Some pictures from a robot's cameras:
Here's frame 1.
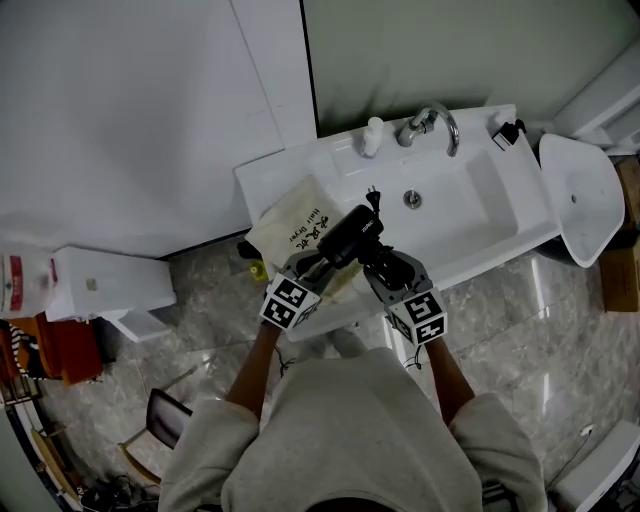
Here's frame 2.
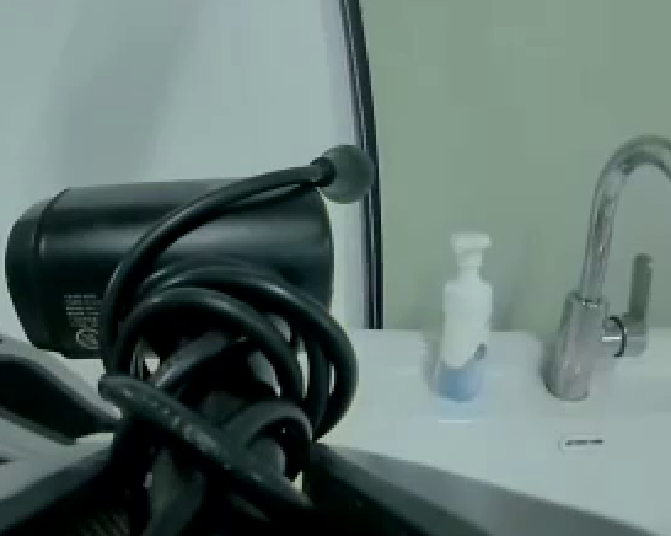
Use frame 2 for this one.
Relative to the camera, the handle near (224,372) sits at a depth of 101 mm.
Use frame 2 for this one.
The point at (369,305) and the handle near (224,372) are 522 mm apart.
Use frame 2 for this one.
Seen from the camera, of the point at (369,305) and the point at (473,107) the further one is the point at (369,305).
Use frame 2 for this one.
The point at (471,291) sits 370 mm from the camera.
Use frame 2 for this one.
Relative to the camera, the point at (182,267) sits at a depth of 102 mm.
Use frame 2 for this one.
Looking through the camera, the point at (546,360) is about 431 mm away.
